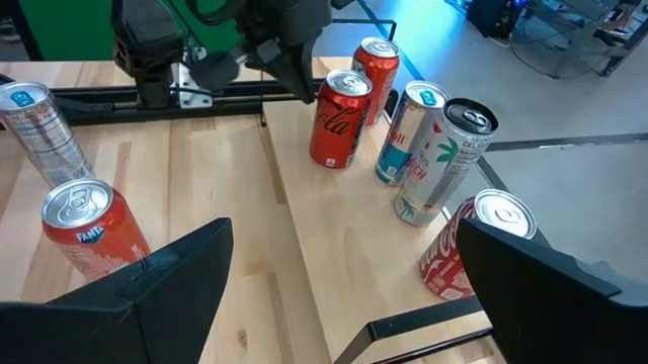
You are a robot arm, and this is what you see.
Q: In the camera image, with column numbers increasing rightward, does the blue Red Bull can located at 419,111 have a smaller or larger column number than the gripper?
A: larger
Q: Turning the photo 90 degrees so its right edge becomes the bottom, would the blue Red Bull can located at 419,111 be above or below the gripper?
A: below
